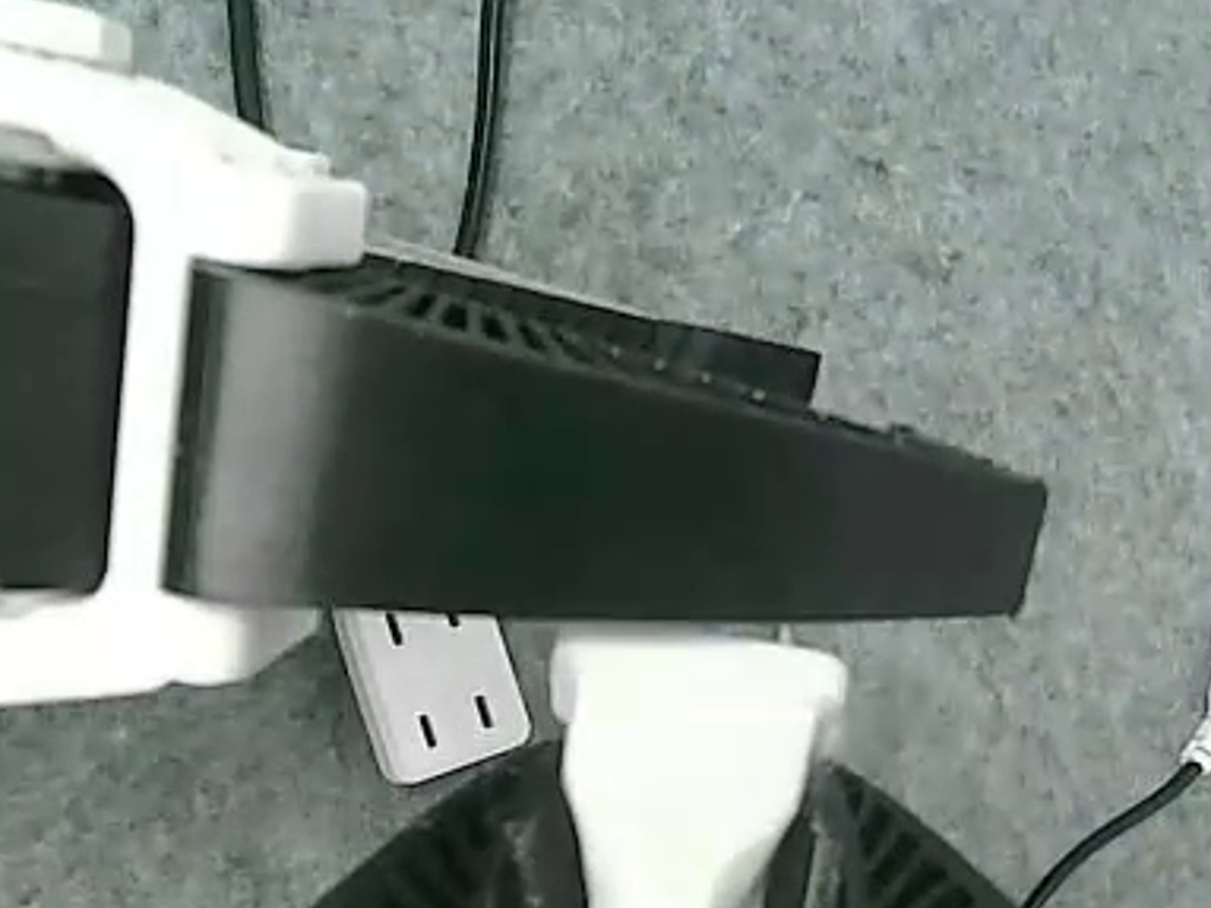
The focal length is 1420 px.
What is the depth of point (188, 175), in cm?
10.8
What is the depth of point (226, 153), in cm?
11.3
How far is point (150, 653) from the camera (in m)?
0.117
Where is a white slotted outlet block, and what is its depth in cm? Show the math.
Location: (434, 675)
Edges: (362, 704), (506, 657)
Size in pixels = √((506 - 362)² + (704 - 657)²) = 151 px
True size ≈ 3.0 cm
Depth = focal length · true size / size in pixels = 1420 · 3.0 / 151 = 28.2 cm
